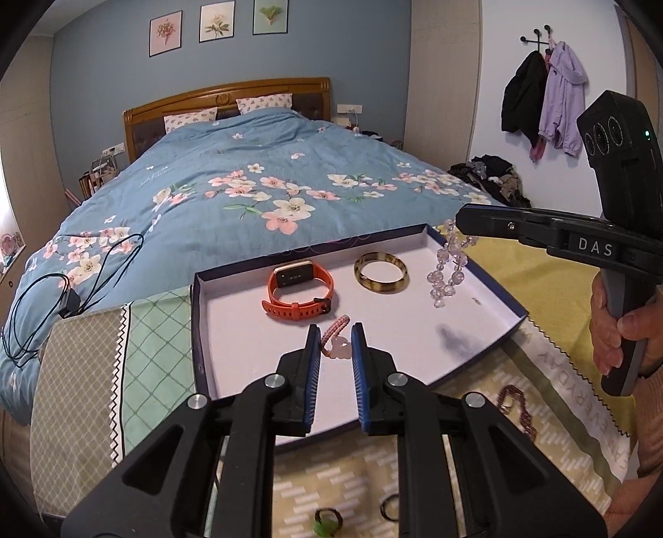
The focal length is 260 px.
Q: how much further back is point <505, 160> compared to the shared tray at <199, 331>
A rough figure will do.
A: Looks like 1.15 m.
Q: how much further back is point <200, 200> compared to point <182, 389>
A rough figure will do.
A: Looks like 0.36 m.
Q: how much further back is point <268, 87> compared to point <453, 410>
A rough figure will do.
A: Looks like 1.57 m.
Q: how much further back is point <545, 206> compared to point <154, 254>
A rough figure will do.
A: Looks like 0.80 m.
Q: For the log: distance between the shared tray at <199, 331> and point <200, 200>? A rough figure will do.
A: It comes to 0.44 m.
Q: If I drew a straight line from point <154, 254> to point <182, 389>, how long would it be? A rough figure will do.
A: Roughly 0.34 m.
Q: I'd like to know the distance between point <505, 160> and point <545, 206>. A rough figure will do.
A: About 0.42 m, straight-line.
